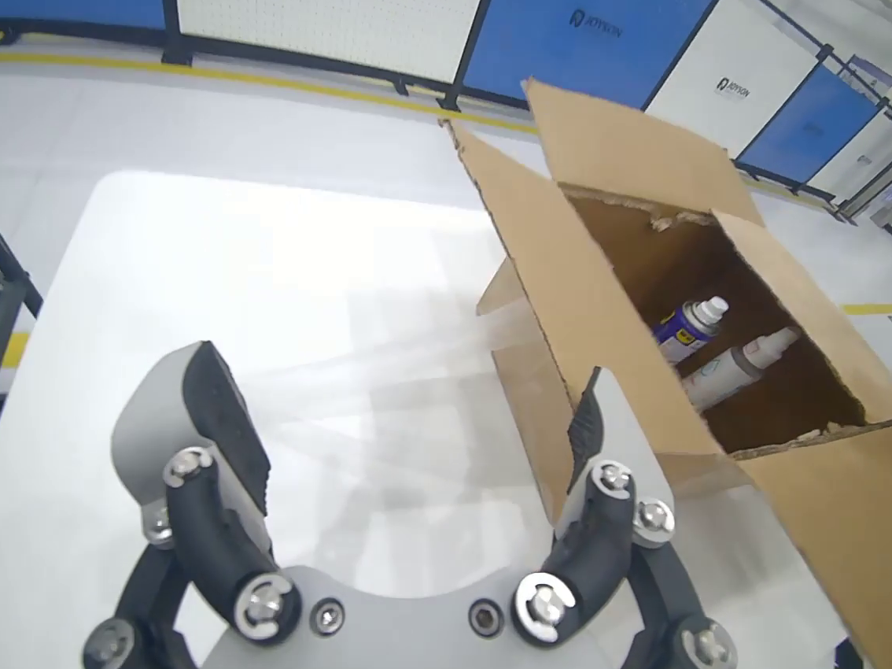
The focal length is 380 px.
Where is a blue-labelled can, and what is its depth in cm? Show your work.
Location: (690, 326)
Endpoints: (679, 307), (706, 343)
Span in the image = sqrt((706 - 679)^2 + (343 - 307)^2) = 45 px
Actual span ≈ 4.4 cm
Depth = focal length * actual span / span in the image = 380 * 4.4 / 45 = 37.2 cm
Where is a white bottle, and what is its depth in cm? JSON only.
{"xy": [740, 366], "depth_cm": 34.4}
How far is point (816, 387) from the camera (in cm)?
32.9
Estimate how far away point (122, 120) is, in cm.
147.2
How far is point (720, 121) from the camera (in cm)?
272.3
